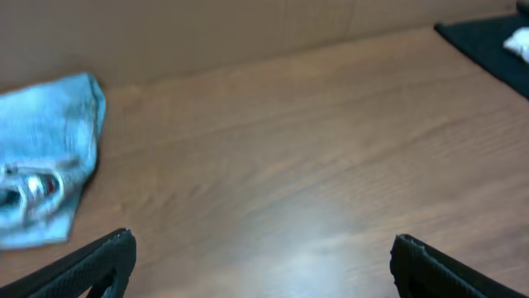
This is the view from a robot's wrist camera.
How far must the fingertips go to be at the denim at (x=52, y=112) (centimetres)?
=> Around 42.4 cm
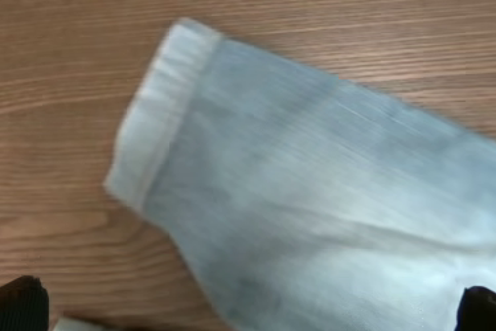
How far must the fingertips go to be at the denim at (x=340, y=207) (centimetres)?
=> Around 24.8 cm
